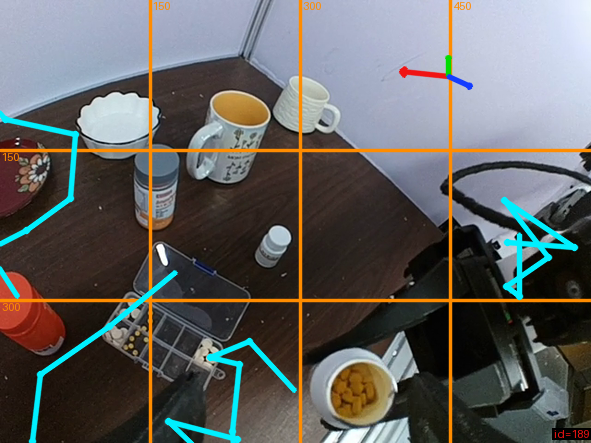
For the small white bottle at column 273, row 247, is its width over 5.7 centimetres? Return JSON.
{"estimate": false}
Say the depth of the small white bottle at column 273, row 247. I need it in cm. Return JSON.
{"estimate_cm": 39}
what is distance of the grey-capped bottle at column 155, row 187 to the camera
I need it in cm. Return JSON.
{"estimate_cm": 31}
